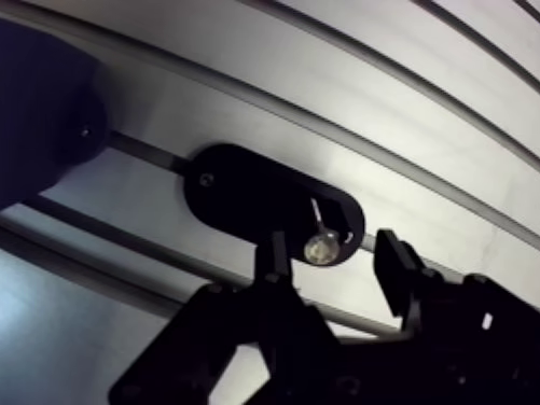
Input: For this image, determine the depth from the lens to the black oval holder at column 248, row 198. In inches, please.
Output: 8
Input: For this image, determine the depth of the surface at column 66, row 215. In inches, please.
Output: 9
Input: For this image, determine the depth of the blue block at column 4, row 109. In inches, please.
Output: 5
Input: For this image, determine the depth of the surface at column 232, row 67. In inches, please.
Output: 8
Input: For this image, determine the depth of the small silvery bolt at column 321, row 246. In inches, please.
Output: 7
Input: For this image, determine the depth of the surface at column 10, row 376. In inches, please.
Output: 8
